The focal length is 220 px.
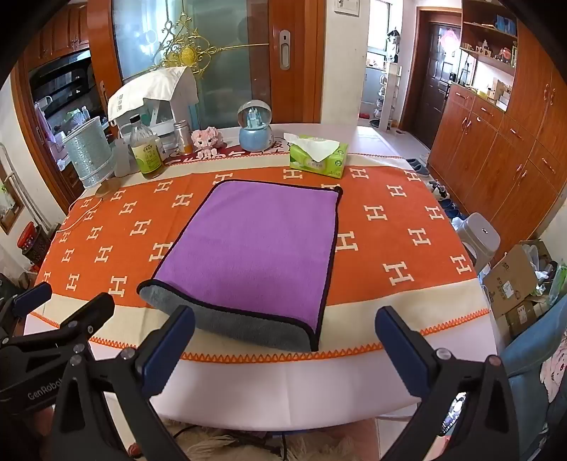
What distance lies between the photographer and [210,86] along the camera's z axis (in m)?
0.644

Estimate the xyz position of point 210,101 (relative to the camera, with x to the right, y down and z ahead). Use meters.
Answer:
(-0.297, -0.575, 0.701)

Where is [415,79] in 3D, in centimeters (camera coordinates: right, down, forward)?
(185.9, -231.7, 196.8)

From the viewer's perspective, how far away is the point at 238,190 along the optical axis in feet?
1.553

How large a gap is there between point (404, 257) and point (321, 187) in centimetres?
24.4

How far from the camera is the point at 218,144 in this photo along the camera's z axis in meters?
0.603

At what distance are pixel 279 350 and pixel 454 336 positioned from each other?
0.295 m

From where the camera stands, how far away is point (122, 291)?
0.318 metres

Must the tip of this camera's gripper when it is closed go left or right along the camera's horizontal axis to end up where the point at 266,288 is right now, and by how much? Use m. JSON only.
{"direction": "left", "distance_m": 0.028}

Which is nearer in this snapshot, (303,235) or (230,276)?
(230,276)

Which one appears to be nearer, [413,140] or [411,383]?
[411,383]

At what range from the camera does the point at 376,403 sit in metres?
0.216

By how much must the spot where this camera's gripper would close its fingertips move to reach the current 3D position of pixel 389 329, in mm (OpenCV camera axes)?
(51, 6, -36)

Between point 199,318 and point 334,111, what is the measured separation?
2.730 ft

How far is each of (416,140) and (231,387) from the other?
342.5 cm

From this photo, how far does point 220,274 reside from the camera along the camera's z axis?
0.343m

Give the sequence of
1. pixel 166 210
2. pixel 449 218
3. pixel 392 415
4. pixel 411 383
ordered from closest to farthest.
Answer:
pixel 411 383, pixel 392 415, pixel 166 210, pixel 449 218

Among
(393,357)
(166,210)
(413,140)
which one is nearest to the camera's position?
(393,357)

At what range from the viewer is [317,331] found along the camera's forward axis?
0.935 ft

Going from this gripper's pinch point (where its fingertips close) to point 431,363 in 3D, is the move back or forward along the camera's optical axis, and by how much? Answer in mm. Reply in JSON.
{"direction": "back", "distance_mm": 71}

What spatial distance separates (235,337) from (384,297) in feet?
0.772

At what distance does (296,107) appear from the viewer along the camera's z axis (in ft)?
2.345

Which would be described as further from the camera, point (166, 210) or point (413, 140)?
point (413, 140)

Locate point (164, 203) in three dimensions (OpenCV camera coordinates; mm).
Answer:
(-291, -100, 466)

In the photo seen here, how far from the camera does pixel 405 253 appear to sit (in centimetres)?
36.7

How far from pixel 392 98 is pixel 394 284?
10.127ft

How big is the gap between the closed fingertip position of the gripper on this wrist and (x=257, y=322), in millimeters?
168
